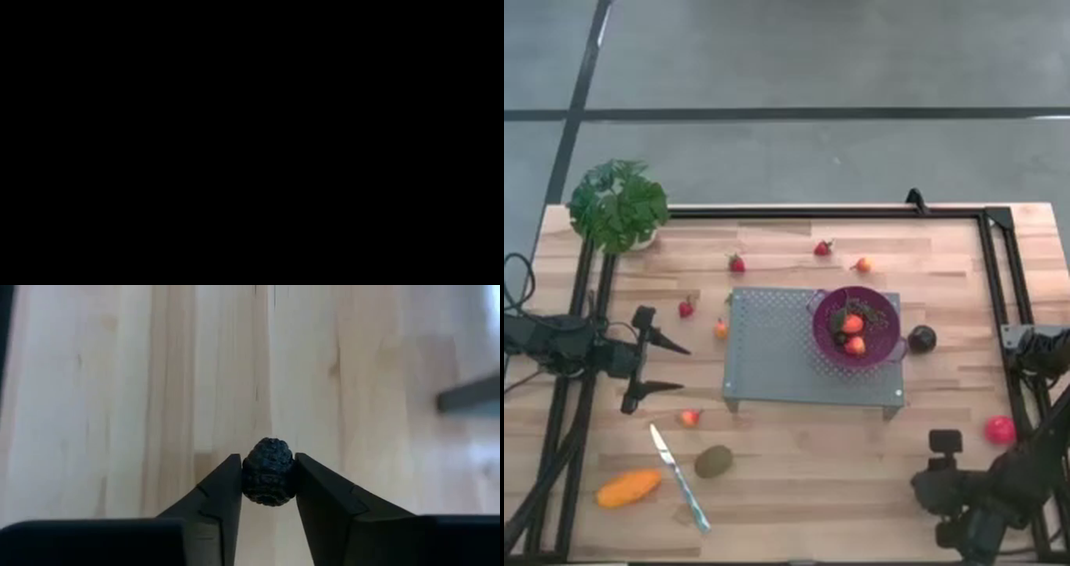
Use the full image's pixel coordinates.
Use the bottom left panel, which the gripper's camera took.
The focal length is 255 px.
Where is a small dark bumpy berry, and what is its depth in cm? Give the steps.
Location: (268, 471)
Edge pixels: (268, 437), (268, 505)
Size in pixels = 505 - 437 = 68 px
Actual size: about 2.6 cm
Distance from the camera = focal length * actual size / size in pixels = 255 * 2.6 / 68 = 9.8 cm
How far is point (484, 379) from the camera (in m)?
0.138
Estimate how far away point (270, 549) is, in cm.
13.5
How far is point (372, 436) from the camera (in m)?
0.155
